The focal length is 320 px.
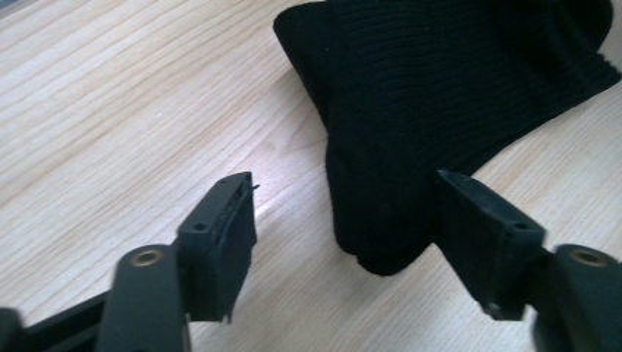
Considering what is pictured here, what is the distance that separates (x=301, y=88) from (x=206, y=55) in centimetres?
4.8

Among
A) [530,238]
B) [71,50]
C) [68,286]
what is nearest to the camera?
[530,238]

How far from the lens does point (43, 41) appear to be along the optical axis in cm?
14.5

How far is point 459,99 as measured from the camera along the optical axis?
126 mm

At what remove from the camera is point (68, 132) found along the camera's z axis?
0.134 metres

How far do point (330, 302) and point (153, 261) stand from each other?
77 millimetres

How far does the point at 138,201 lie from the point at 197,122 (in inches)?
1.60

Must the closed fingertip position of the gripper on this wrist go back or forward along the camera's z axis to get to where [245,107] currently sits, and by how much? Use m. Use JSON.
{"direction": "forward", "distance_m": 0.029}

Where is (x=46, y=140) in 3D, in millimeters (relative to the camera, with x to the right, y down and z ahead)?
(-111, -15, 132)

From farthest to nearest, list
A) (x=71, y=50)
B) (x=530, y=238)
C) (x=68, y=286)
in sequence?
(x=71, y=50) → (x=68, y=286) → (x=530, y=238)

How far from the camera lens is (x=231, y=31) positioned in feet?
0.502

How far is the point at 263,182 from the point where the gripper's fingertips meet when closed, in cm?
3.6

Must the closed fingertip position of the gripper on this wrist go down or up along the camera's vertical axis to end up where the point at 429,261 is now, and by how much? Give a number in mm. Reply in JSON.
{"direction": "down", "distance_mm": 27}

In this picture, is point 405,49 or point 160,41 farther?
point 160,41

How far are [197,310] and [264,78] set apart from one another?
4.22 inches

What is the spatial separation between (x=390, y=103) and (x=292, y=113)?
58 millimetres

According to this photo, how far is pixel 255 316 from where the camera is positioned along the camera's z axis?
0.118 metres

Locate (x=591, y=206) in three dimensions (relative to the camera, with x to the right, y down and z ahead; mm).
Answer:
(123, 13, 138)

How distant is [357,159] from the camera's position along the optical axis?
0.282ft

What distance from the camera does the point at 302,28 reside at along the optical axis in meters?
0.097

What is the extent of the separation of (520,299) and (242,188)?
7.1 centimetres

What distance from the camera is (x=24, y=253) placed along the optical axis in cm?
12.0

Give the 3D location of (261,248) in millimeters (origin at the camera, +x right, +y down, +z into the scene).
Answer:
(-19, 28, 125)

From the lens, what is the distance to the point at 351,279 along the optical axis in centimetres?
12.4

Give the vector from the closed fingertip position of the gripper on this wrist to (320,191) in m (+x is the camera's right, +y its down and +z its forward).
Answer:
(-0.006, -0.001, 0.020)

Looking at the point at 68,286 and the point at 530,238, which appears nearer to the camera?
the point at 530,238
